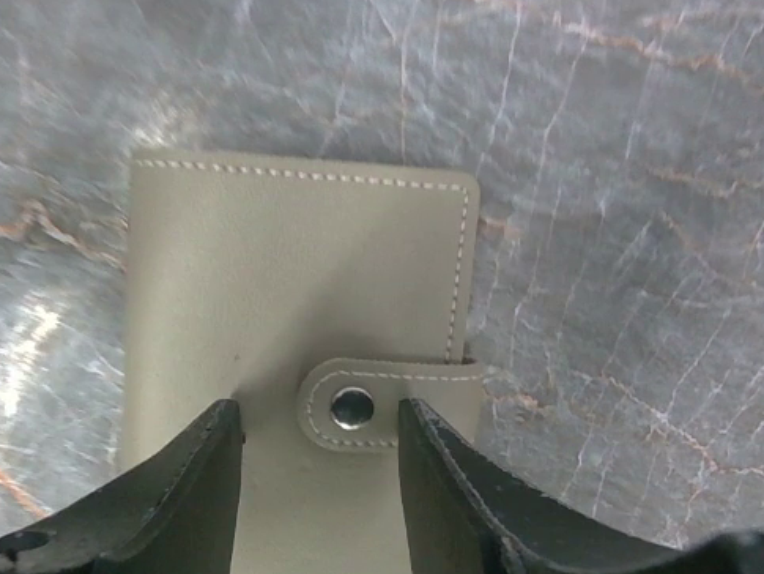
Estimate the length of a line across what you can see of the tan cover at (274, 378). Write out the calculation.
True span ≈ 8.3 cm
Edges: (126, 373), (481, 386)
Span in pixels = √((481 − 126)² + (386 − 373)²) = 355 px
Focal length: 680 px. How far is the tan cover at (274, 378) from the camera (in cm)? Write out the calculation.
Depth = focal length × true span ÷ span in pixels = 680 × 8.3 ÷ 355 = 15.9 cm
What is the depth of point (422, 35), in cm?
15.7
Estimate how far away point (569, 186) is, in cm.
16.3
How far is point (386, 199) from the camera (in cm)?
15.2
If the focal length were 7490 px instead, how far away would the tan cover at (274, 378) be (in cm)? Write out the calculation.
Depth = focal length × true span ÷ span in pixels = 7490 × 8.3 ÷ 355 = 175.1 cm
